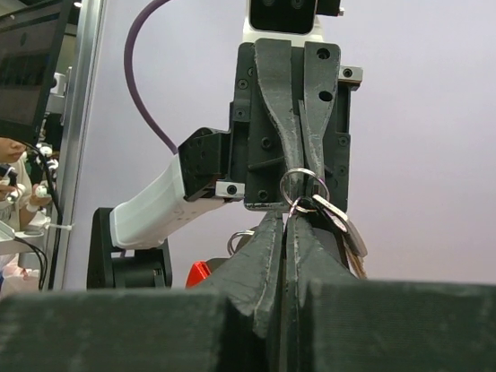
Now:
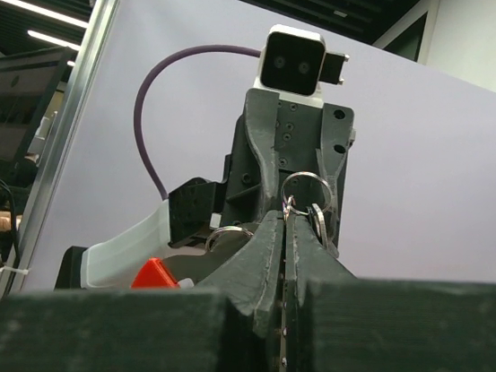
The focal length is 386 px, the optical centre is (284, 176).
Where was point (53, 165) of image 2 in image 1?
[77, 121]
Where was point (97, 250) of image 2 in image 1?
[121, 210]
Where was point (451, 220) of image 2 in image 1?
[495, 146]
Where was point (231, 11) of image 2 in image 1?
out of view
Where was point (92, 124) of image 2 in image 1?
[108, 75]
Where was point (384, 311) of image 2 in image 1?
on the gripper
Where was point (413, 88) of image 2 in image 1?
out of view
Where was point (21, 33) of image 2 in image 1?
out of view
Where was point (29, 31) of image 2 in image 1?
out of view
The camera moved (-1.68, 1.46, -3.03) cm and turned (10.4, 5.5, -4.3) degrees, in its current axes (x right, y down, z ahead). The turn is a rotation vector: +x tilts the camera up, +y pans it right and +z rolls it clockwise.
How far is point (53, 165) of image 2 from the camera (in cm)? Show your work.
Same point in image 1: (77, 121)
Lens distortion: small
With the camera's turn undone = (77, 121) rotated by (-10.4, -5.5, 4.3) degrees = (32, 173)
Shift in x = 32 − 53 = -21 px
Pixels from centre = 32 − 284 = -252 px
Depth = (focal length × move right − pixels from centre × move ahead) ÷ shift = (386 × (-1.68) − (-252) × (-3.03)) ÷ (-21) = (-648.48 − 763.56) ÷ (-21) = -1412.04 ÷ (-21) = 67.2 cm
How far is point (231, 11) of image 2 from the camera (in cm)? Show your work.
Same point in image 1: out of view, so can't triangulate
Estimated depth ≈ 74.6 cm
